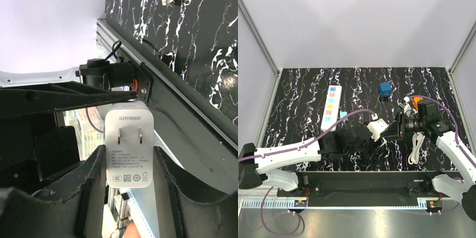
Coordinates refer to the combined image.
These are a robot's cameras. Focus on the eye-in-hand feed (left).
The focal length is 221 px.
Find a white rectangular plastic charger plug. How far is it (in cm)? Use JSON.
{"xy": [129, 170], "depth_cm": 14.7}
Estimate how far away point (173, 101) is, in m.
0.453
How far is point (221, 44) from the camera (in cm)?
32.2
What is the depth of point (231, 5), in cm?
29.4
